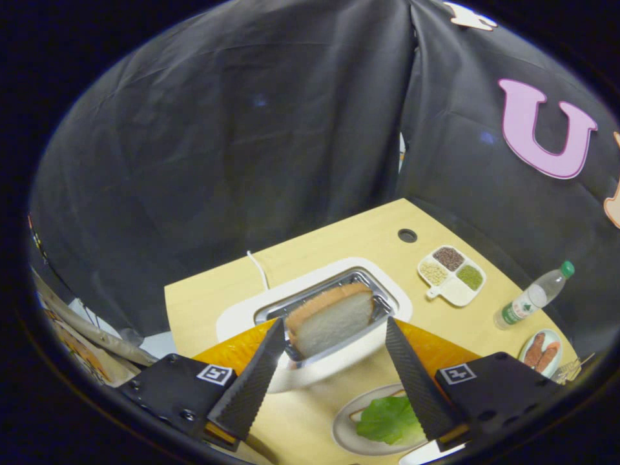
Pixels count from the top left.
> Along the viewing direction, how far away is the white toaster at x=235, y=319, in centimetres? Number only.
19.6
> Range to the white divided dish at x=455, y=292, in centimetres? Number only.
34.8
> Which sits closer to the camera, the bench at x=312, y=255 or the spot at x=355, y=216, in this frame?
bench at x=312, y=255
